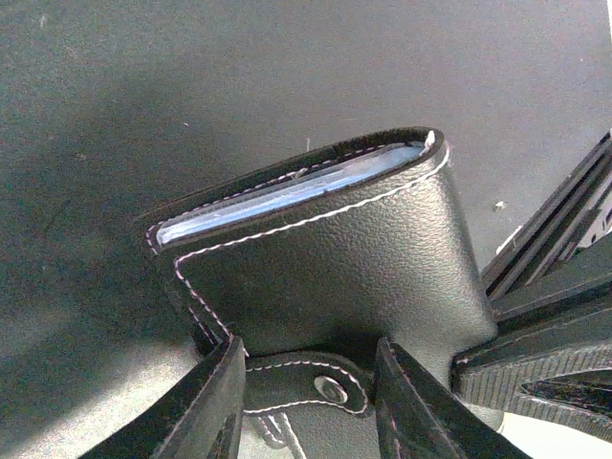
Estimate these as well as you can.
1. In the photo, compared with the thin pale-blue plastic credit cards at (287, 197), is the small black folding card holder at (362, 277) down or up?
Down
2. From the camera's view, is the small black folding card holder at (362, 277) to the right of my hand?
Yes
